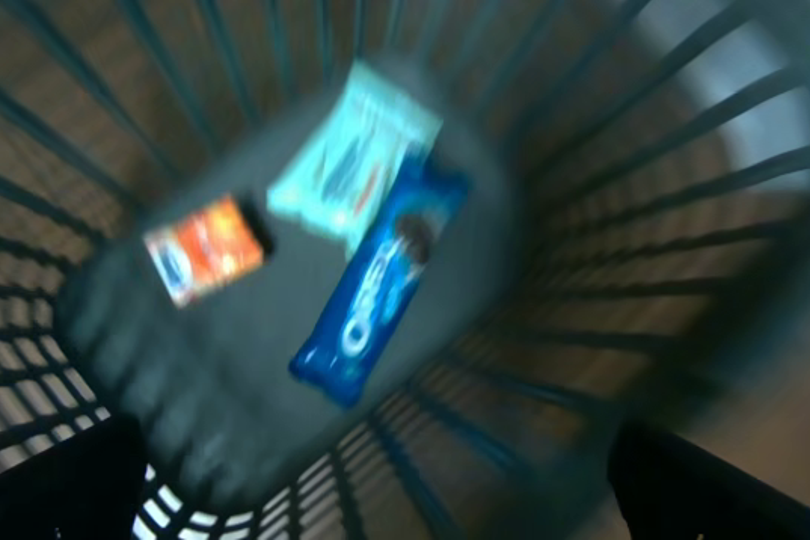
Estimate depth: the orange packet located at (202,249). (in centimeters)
approximately 35.8 cm
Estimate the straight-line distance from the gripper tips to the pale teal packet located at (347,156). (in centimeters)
approximately 32.4 cm
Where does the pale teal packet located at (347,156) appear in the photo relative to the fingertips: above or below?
above
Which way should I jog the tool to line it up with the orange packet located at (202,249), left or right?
left
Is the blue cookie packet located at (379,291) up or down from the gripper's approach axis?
down
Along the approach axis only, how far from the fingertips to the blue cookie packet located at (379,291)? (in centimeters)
approximately 25.6 cm
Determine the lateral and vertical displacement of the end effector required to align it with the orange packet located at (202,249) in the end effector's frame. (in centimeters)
12.6 cm to the left, then 7.3 cm down
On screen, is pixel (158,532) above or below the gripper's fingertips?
below
